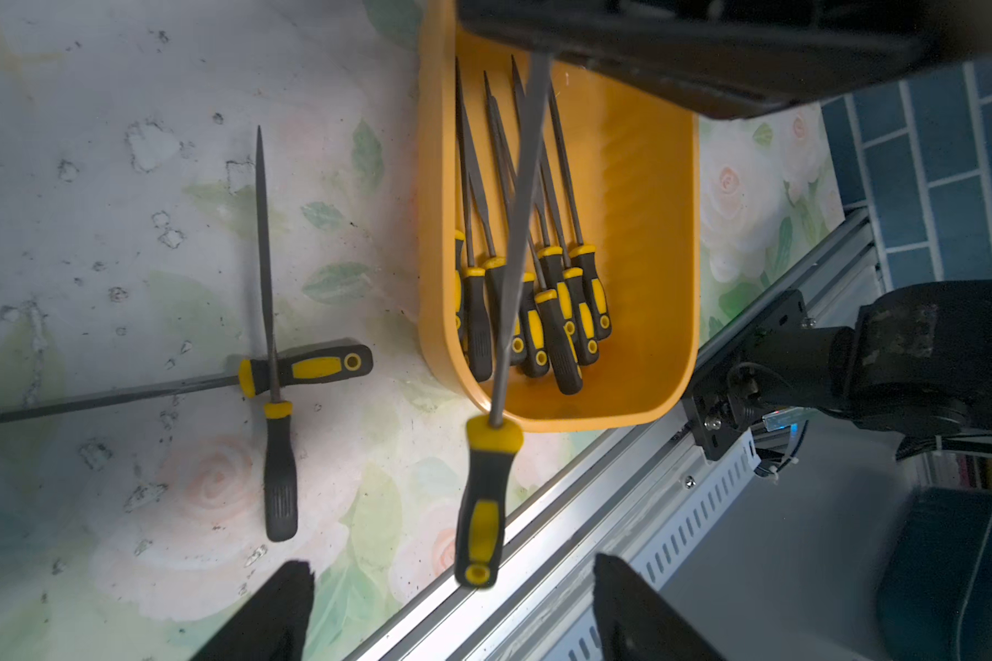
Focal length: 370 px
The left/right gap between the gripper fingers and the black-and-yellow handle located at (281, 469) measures 3.0 inches to the left.
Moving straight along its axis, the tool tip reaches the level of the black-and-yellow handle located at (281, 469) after 2.5 inches.
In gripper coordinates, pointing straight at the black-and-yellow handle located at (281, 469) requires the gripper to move down.
